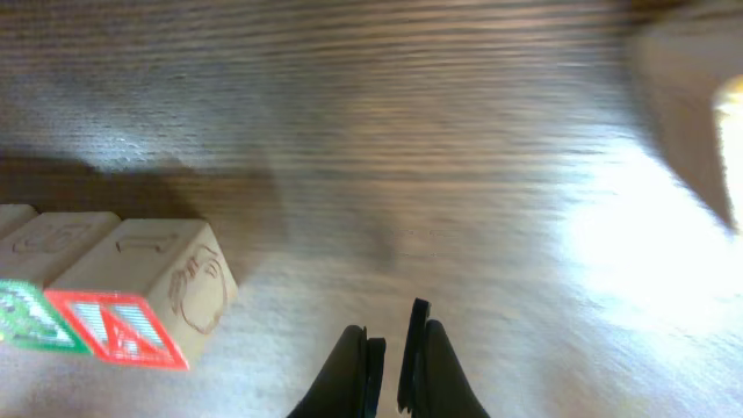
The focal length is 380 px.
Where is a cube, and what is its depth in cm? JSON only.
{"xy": [145, 292], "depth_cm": 9.0}
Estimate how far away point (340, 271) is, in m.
0.115
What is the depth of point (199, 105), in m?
0.091
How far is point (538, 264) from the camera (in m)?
0.101
